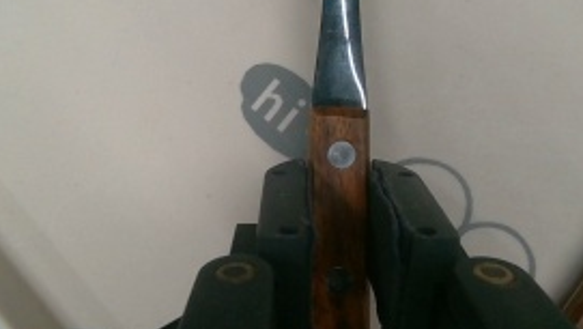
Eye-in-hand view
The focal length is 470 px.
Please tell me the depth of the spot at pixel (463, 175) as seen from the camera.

Approximately 117 millimetres.

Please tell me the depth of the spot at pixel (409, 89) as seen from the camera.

Approximately 121 millimetres.

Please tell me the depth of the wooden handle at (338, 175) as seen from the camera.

Approximately 93 millimetres.

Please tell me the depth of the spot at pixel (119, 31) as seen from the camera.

Approximately 128 millimetres.

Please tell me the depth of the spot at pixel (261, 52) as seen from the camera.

Approximately 125 millimetres.

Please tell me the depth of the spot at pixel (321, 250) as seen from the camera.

Approximately 91 millimetres.

